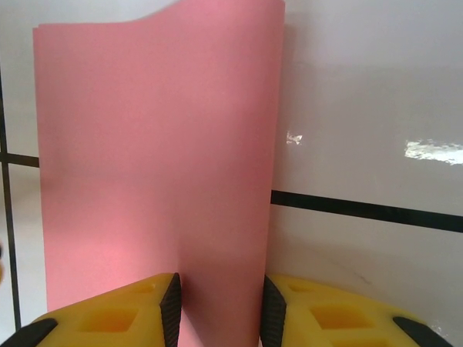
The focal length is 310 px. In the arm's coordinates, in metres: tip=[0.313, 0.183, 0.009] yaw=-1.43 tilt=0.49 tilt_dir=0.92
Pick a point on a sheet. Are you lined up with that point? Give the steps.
Sheet: at (156, 141)
Spot straight below the gripper: (222, 287)
Error right in the picture: about -0.020 m
Error up in the picture: about 0.045 m
Picture right, in the arm's axes = (cos(yaw), sin(yaw)) = (cos(-1.43), sin(-1.43)) = (0.140, -0.990)
Picture up, in the arm's axes = (-sin(yaw), cos(yaw)) = (0.990, 0.140)
Move = error right * picture right + error up * picture up = -0.020 * (0.140, -0.990) + 0.045 * (0.990, 0.140) = (0.042, 0.026) m
New position = tip + move = (0.313, 0.183) + (0.042, 0.026) = (0.355, 0.209) m
Length of the move = sqrt(0.042^2 + 0.026^2) = 0.049 m
Lined up (within 0.02 m)? 0.049 >= 0.02, so no
